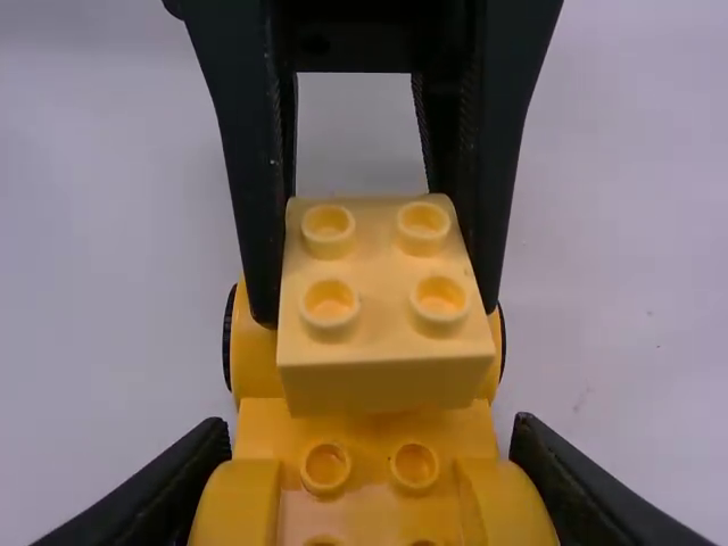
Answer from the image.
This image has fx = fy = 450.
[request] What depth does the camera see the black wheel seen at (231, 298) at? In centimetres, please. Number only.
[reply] 9.5
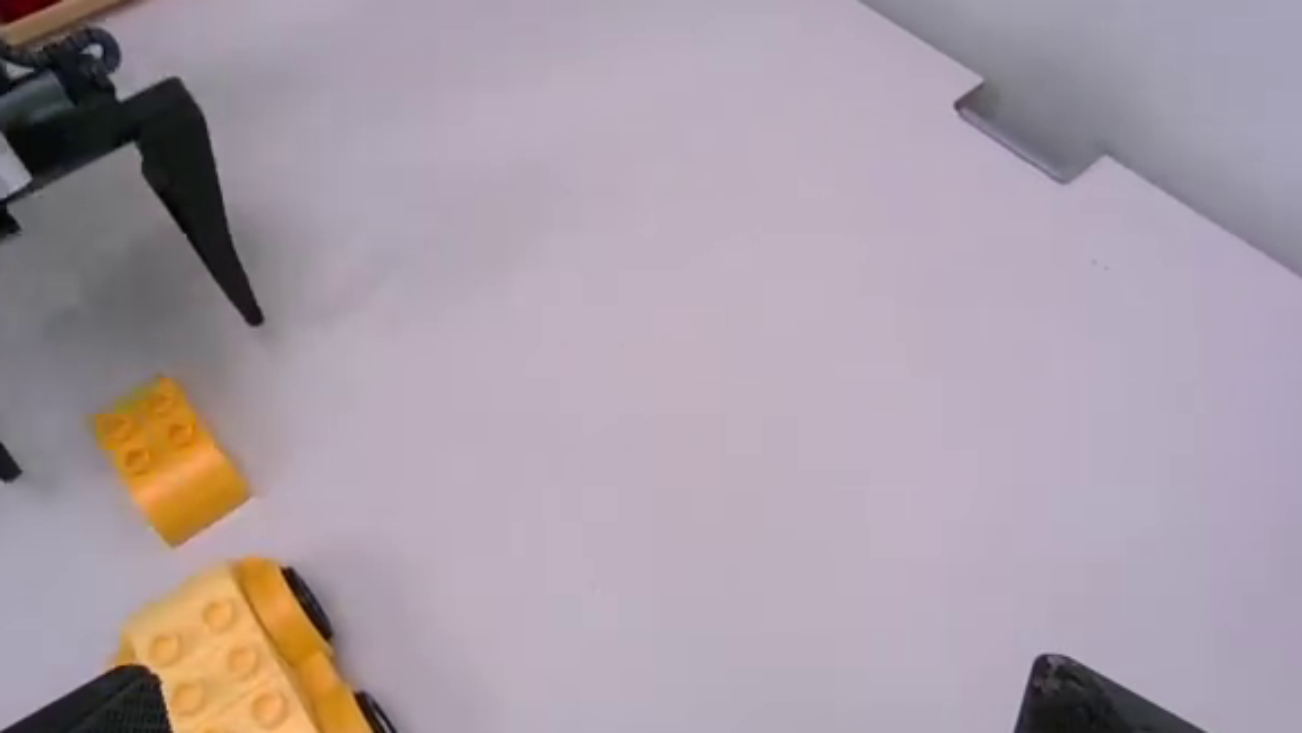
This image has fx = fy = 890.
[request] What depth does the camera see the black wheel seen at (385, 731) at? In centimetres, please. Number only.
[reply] 25.5
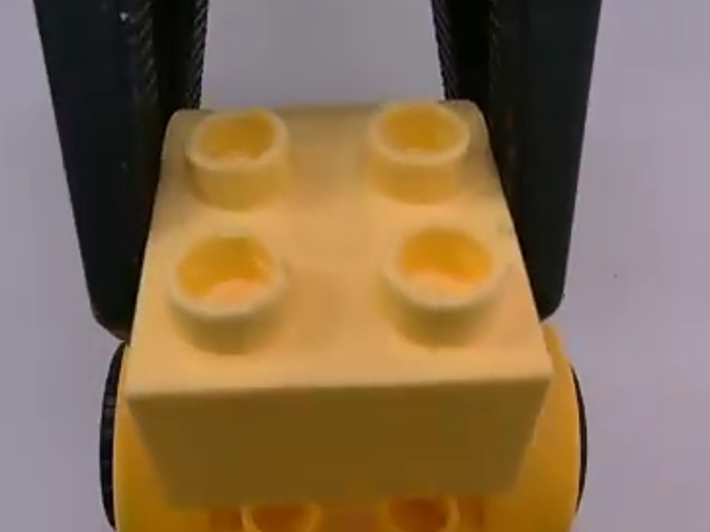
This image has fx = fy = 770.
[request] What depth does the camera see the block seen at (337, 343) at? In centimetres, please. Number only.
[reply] 6.0
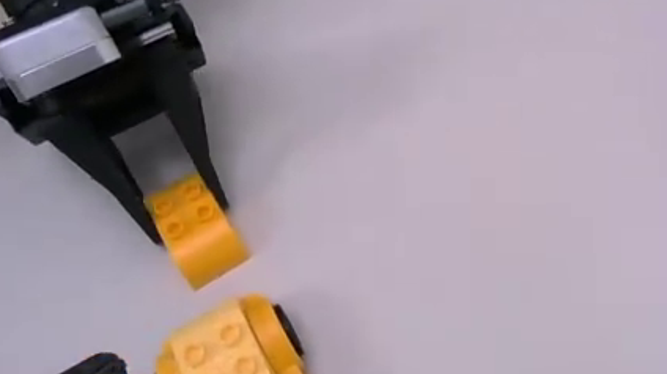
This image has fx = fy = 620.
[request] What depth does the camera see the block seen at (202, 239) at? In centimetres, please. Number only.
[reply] 30.7
